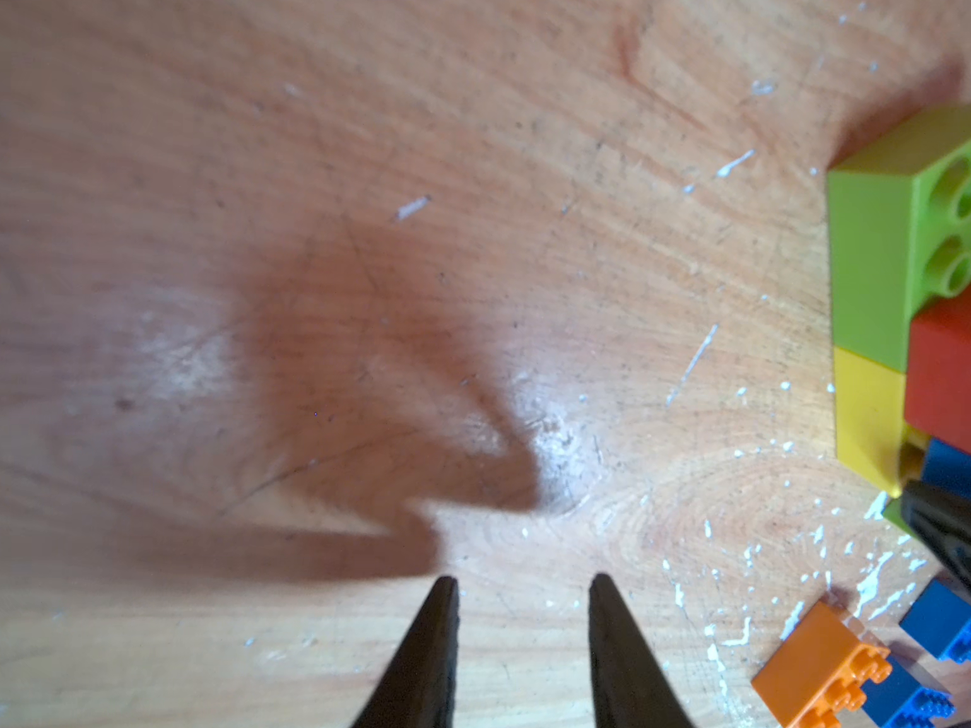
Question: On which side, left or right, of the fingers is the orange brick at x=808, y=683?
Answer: right

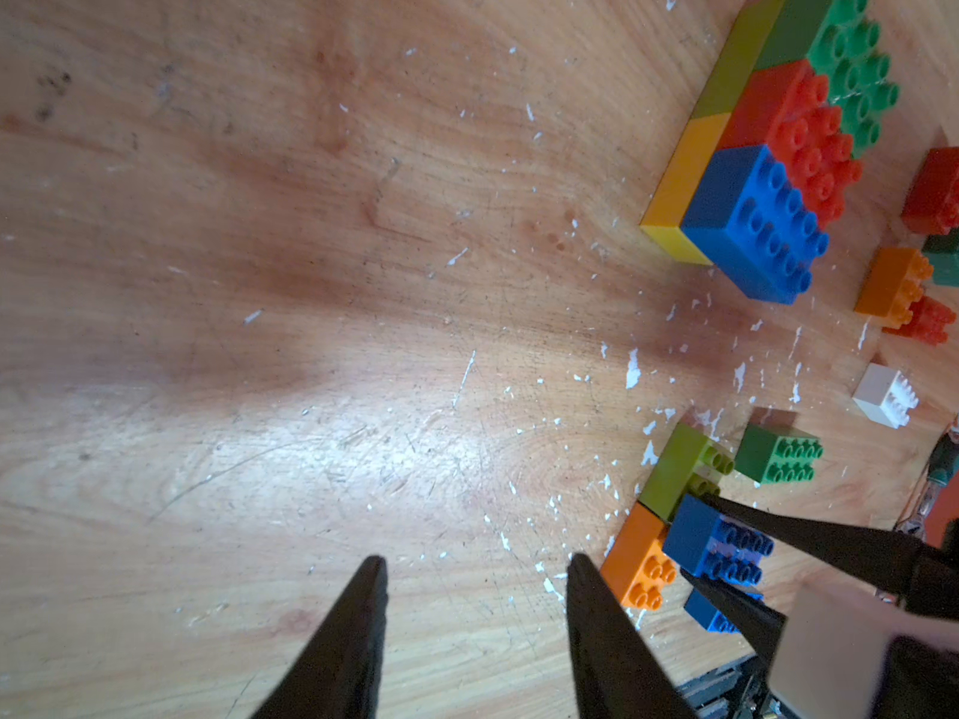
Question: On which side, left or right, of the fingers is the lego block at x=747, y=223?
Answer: right

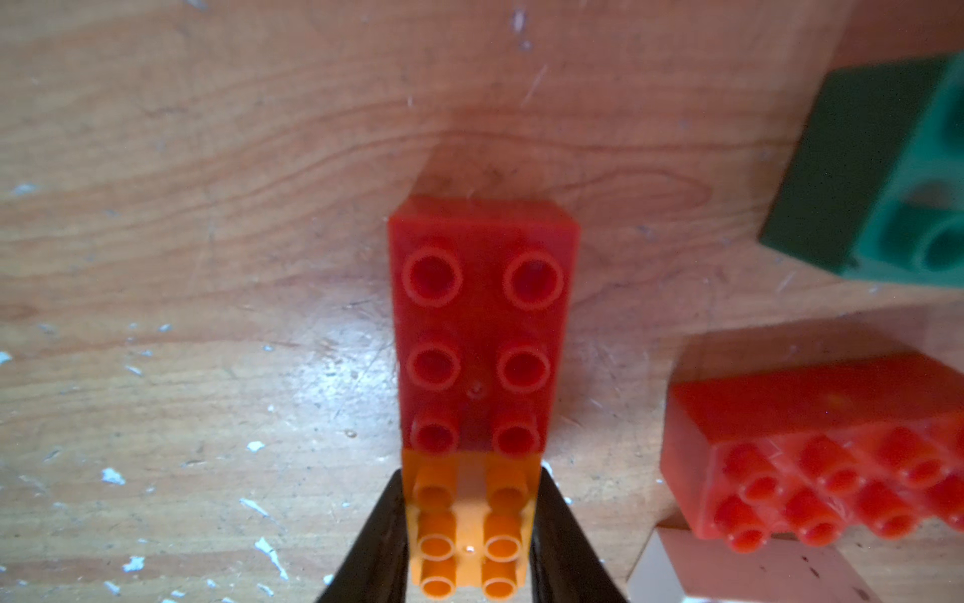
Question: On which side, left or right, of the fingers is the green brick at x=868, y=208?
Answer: right

